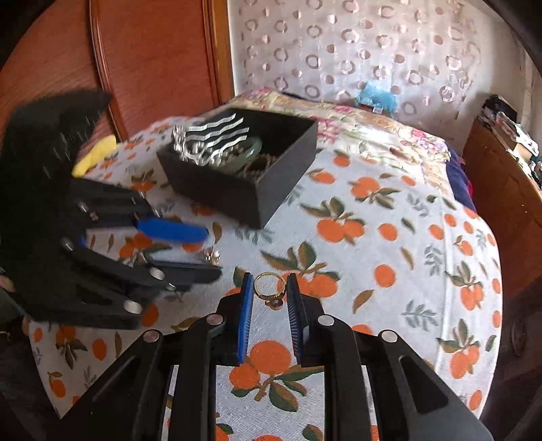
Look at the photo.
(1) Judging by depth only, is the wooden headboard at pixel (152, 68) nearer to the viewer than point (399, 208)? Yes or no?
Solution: No
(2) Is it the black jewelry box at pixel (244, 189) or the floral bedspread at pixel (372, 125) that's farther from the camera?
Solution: floral bedspread
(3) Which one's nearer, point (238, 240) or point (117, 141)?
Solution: point (238, 240)
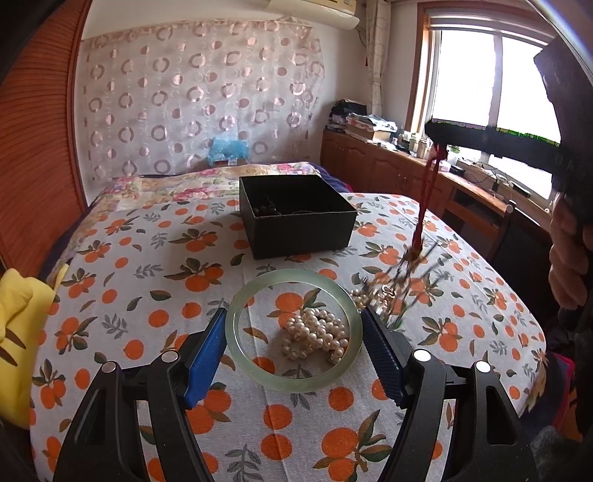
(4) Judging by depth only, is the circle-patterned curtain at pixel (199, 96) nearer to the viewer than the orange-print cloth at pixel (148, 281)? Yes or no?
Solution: No
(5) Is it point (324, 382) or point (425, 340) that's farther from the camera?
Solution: point (425, 340)
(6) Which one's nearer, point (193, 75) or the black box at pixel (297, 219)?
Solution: black box at pixel (297, 219)
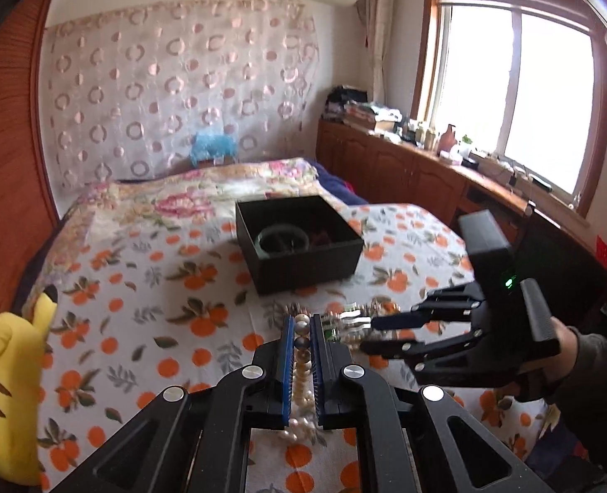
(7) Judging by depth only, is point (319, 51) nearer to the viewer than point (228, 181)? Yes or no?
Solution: No
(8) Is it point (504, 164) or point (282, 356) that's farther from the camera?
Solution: point (504, 164)
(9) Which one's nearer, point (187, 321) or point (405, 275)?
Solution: point (187, 321)
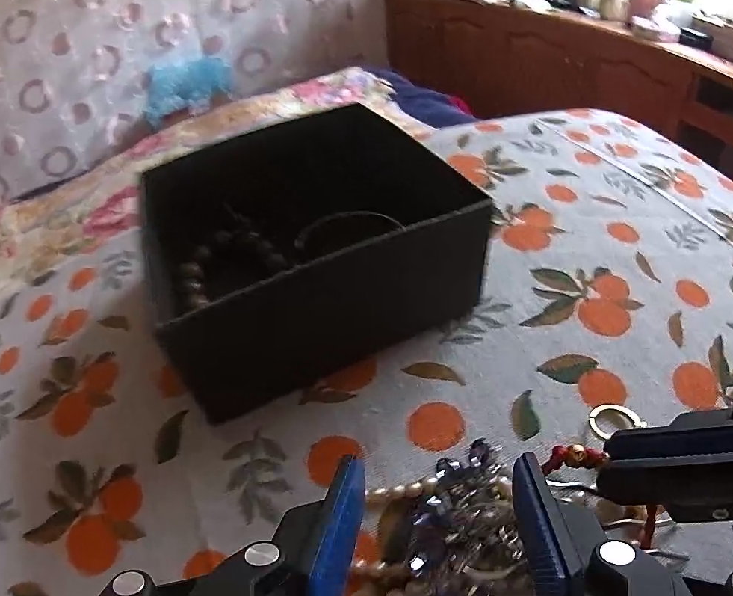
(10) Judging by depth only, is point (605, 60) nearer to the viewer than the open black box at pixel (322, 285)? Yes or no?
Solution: No
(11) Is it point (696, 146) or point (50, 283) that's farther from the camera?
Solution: point (696, 146)
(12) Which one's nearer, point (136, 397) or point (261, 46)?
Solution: point (136, 397)
